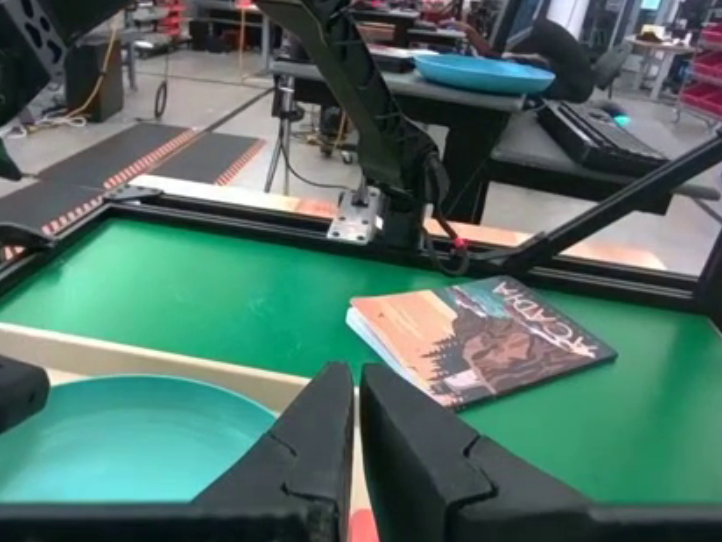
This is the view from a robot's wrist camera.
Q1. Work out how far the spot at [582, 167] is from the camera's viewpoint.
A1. 98.3 centimeters.

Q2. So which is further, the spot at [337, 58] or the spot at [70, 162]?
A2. The spot at [70, 162].

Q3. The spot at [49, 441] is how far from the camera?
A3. 34.3 centimeters.

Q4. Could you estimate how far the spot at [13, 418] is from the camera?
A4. 29.1 centimeters.

